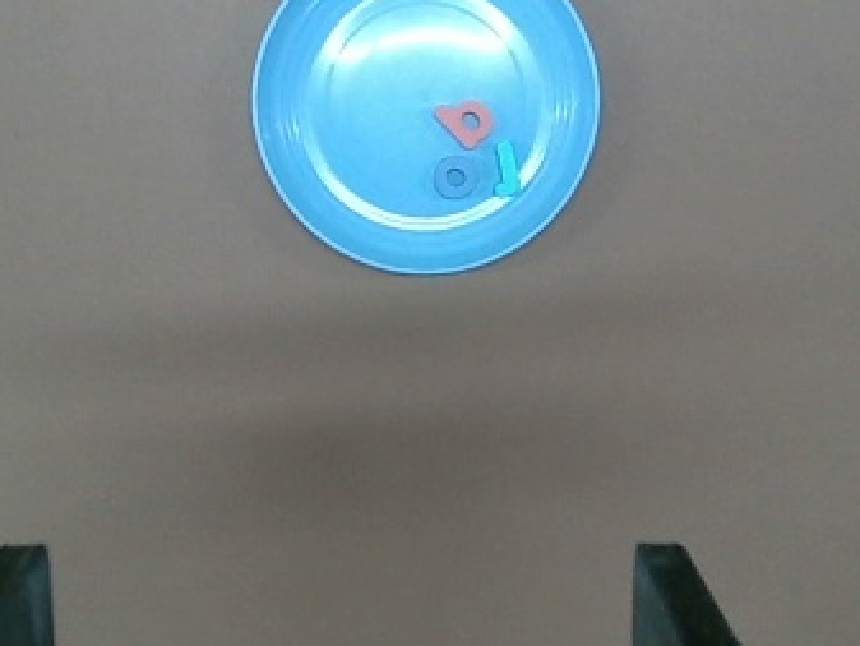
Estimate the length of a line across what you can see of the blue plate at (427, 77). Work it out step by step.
Physical size ≈ 19.8 cm
Edge pixels: (253, 99), (598, 99)
Size in the image = 598 - 253 = 345 px
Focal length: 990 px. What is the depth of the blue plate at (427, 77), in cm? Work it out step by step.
Depth = focal length · physical size / size in the image = 990 · 19.8 / 345 = 56.8 cm
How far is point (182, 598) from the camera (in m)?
0.610
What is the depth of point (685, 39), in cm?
58.6
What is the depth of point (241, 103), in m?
0.586
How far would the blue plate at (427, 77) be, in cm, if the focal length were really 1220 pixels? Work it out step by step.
Depth = focal length · physical size / size in the image = 1220 · 19.8 / 345 = 70.0 cm
